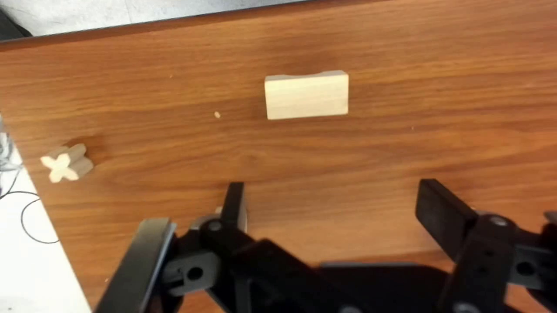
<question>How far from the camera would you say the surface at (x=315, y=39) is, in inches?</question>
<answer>The depth is 10.1 inches.</answer>
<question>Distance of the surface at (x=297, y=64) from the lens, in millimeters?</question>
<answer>The surface at (x=297, y=64) sits about 262 millimeters away.</answer>
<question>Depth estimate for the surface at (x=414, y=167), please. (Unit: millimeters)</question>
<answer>Approximately 296 millimeters.</answer>
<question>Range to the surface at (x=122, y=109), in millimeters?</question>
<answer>The depth is 275 millimeters.</answer>
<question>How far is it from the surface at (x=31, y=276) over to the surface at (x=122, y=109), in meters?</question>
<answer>About 1.559 meters, straight-line.</answer>
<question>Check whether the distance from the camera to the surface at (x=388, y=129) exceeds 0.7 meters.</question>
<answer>No.</answer>
